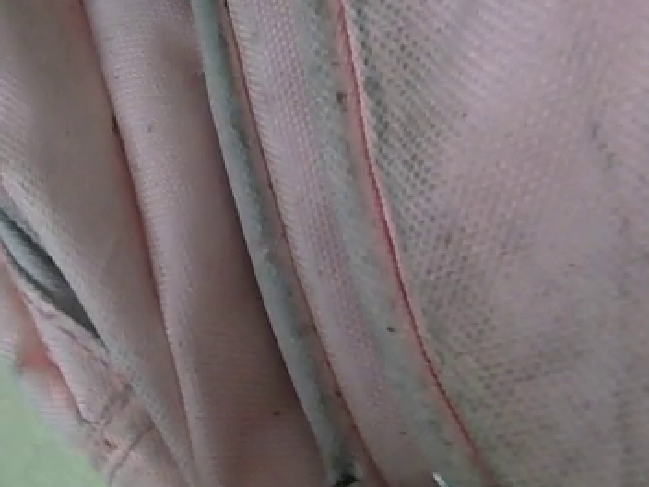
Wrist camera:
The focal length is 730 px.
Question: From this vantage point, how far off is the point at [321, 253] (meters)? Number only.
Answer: 0.09

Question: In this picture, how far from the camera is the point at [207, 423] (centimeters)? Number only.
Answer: 10

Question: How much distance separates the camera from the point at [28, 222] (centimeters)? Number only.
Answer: 10

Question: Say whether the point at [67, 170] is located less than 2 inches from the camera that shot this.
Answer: No

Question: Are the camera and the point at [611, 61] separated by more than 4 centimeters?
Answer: Yes

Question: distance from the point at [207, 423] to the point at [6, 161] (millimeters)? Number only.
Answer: 46

